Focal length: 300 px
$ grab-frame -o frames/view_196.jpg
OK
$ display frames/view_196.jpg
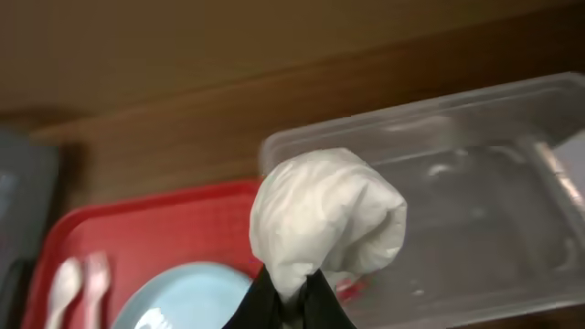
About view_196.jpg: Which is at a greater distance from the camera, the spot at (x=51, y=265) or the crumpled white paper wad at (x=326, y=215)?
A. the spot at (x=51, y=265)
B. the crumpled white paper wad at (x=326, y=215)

A. the spot at (x=51, y=265)

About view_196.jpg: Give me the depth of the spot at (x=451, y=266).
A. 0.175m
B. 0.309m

B. 0.309m

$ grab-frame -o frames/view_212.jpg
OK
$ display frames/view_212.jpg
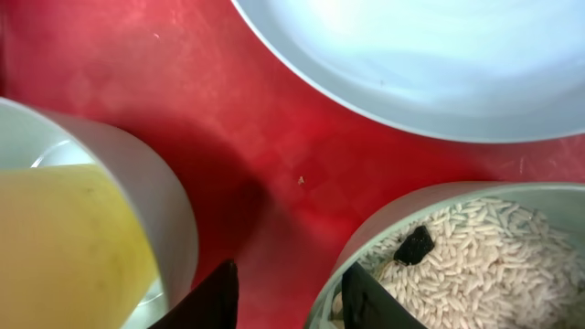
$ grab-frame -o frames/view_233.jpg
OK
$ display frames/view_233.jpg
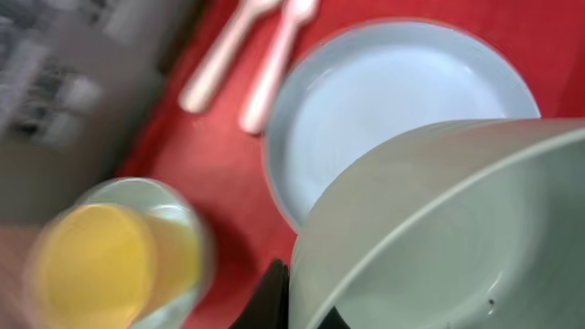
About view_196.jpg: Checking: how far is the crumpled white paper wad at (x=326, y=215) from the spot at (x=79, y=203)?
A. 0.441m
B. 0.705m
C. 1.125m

A. 0.441m

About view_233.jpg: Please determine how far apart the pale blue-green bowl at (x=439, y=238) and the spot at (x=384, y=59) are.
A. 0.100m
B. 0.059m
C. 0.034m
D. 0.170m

D. 0.170m

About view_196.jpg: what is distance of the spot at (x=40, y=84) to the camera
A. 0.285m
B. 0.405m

B. 0.405m

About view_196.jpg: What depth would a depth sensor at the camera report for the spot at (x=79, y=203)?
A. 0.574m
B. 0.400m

B. 0.400m

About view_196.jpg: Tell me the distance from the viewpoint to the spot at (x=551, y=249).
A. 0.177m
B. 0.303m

B. 0.303m

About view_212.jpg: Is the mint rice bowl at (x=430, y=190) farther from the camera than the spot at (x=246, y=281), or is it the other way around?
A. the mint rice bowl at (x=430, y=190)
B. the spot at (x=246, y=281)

B. the spot at (x=246, y=281)

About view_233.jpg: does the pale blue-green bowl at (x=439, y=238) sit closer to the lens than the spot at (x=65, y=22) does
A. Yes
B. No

A. Yes

